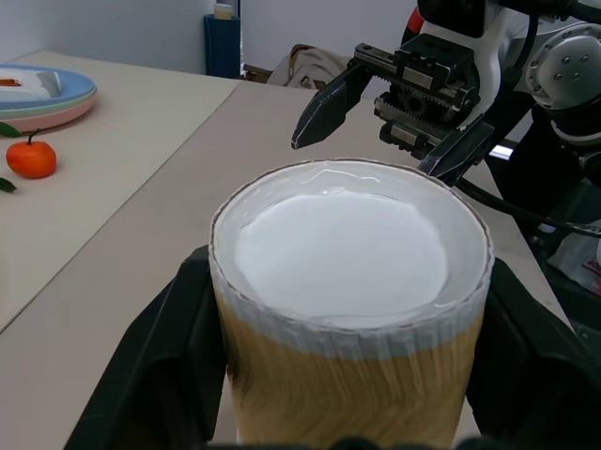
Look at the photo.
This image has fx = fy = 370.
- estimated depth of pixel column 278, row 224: 0.08 meters
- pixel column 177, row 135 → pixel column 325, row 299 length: 0.47 meters
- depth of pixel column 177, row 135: 0.48 meters
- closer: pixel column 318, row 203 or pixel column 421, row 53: pixel column 318, row 203
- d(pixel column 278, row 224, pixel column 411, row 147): 0.16 meters
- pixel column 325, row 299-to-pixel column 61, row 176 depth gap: 0.32 meters
